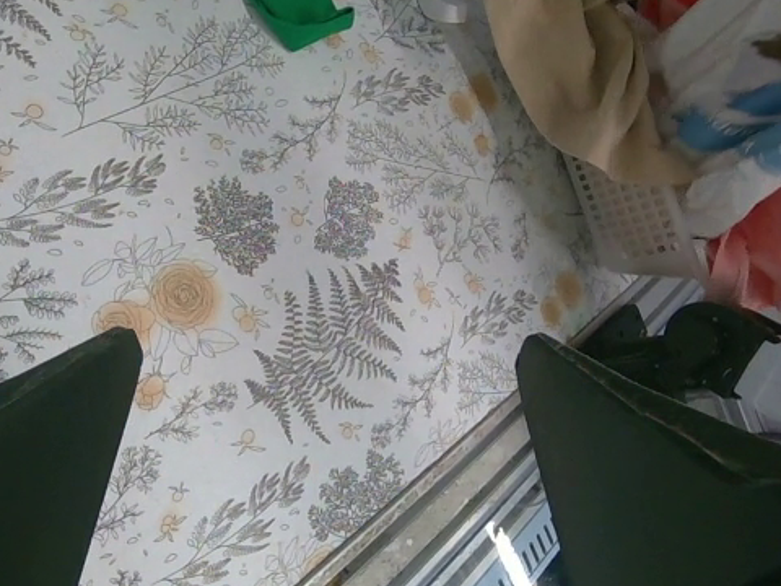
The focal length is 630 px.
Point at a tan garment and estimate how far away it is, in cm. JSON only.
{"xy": [568, 48], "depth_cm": 52.0}
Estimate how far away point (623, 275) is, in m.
0.672
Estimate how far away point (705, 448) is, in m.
0.080
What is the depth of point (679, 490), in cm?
8.0
